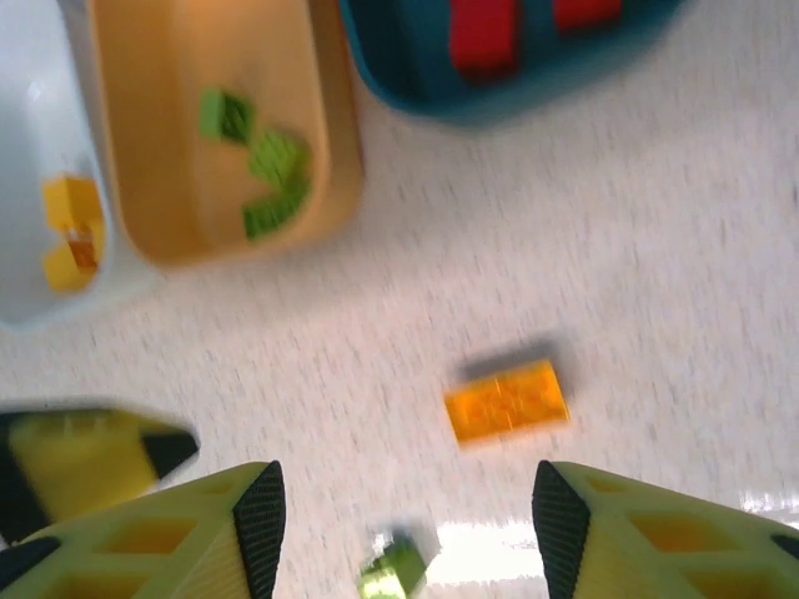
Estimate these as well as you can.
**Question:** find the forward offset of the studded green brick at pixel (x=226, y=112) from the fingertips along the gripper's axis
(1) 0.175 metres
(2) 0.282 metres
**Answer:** (2) 0.282 metres

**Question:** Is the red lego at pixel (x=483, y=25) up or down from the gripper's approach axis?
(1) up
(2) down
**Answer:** (1) up

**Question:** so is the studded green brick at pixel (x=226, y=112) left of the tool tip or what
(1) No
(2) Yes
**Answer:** (2) Yes

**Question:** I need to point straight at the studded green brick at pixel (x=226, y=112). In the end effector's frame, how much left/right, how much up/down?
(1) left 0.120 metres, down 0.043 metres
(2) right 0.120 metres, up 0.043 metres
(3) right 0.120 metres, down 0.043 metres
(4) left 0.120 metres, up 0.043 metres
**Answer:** (4) left 0.120 metres, up 0.043 metres

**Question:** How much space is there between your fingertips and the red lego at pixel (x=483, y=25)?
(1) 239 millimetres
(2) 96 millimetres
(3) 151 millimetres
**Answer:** (1) 239 millimetres

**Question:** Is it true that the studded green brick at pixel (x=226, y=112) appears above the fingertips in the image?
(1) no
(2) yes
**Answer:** (2) yes

